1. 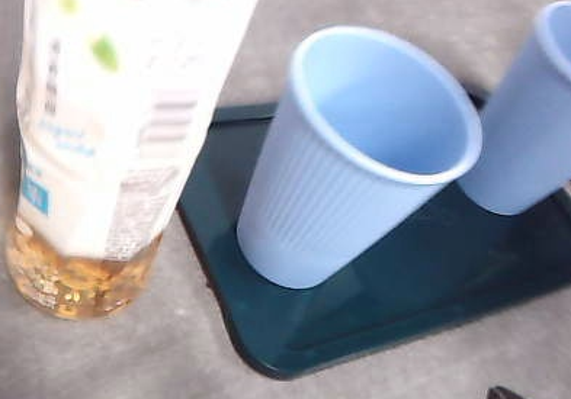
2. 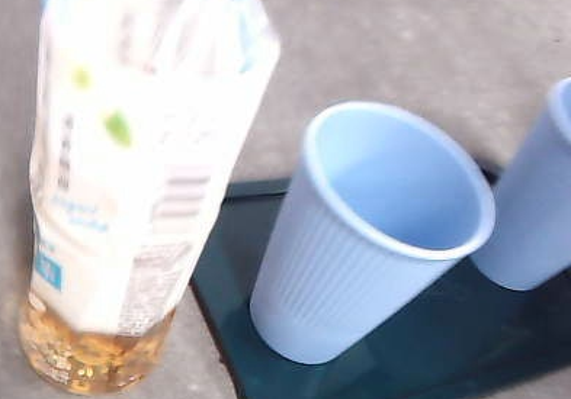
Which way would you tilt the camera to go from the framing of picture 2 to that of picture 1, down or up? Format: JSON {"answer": "down"}
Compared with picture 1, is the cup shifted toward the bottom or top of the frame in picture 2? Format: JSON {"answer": "bottom"}
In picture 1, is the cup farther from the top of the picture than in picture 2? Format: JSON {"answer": "no"}
